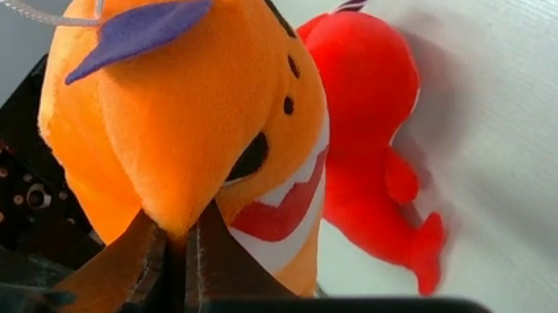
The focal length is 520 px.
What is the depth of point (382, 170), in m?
0.396
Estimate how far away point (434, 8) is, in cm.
40.6
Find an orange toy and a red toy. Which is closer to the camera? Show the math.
Orange toy: at (183, 104), depth ≈ 11.9 cm
Red toy: at (362, 55), depth ≈ 36.3 cm
Comparison: 11.9 < 36.3
Closer: orange toy
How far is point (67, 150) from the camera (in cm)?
14.2
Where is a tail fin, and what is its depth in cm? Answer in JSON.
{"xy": [429, 240], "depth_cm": 38.0}
